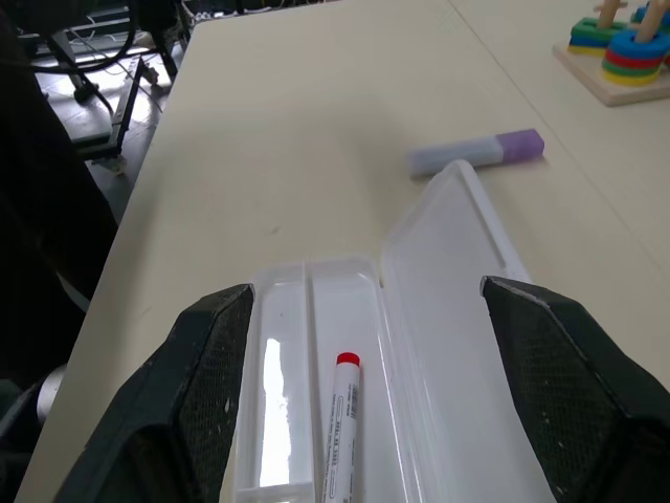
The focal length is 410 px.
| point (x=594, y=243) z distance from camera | 11.4 in. |
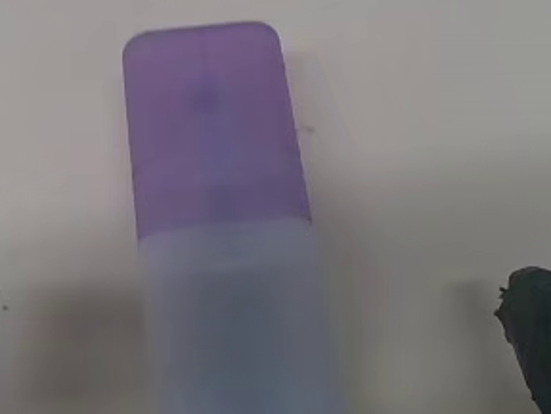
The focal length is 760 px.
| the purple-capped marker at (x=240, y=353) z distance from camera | 4.2 in. |
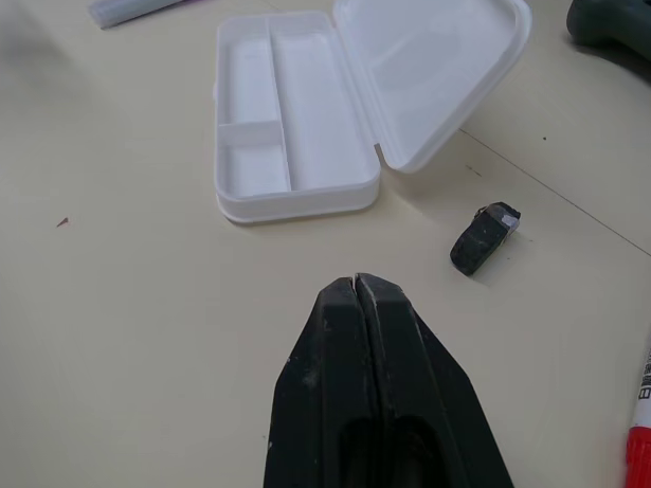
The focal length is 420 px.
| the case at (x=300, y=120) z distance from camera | 10.3 in. |
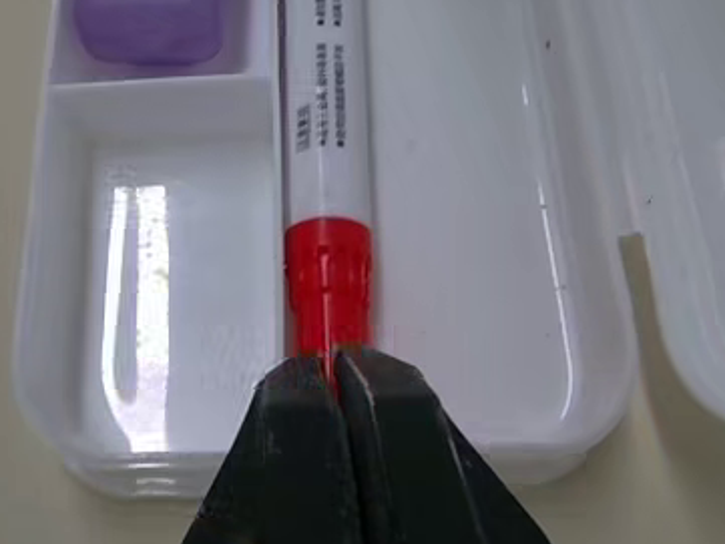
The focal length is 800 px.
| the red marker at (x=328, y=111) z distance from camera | 5.1 in. |
